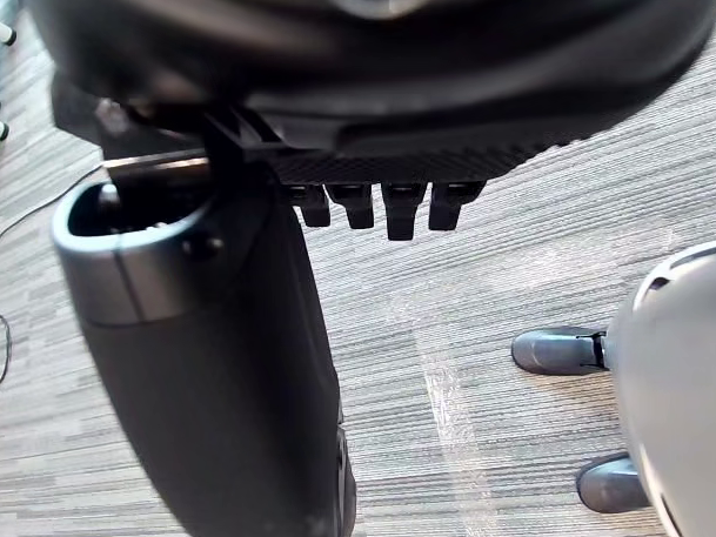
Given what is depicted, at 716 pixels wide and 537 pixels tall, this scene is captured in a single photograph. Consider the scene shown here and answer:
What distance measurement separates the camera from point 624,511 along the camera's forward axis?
0.462 meters

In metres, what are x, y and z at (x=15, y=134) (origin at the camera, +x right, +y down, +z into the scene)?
(-1.075, -0.422, 1.098)

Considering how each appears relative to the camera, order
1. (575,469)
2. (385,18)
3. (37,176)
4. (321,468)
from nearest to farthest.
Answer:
(385,18) < (321,468) < (575,469) < (37,176)

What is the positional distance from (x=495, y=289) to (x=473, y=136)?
537 mm

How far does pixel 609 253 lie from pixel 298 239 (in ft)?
1.887

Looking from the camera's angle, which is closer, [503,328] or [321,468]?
[321,468]

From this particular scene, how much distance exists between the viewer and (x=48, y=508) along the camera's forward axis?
0.839 m

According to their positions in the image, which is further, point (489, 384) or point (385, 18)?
point (489, 384)

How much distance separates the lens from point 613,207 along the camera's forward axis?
51.0cm

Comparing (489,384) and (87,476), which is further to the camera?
(87,476)

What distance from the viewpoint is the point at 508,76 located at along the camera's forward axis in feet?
0.143

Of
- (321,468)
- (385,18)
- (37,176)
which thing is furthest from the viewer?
(37,176)

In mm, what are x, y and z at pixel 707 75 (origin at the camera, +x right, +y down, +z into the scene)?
(513, -283, 492)

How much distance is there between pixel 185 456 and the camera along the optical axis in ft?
0.175

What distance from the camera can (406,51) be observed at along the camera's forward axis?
4.1cm

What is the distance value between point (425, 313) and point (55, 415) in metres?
0.946

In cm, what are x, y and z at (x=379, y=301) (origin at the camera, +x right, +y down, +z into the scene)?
(3.8, 5.8, 61.5)

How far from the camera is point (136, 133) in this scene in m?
0.048

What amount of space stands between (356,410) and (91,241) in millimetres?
613

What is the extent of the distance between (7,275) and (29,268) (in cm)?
10.6

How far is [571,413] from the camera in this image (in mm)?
495

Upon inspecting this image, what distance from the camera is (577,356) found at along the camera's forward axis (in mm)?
474

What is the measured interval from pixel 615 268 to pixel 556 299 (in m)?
0.089
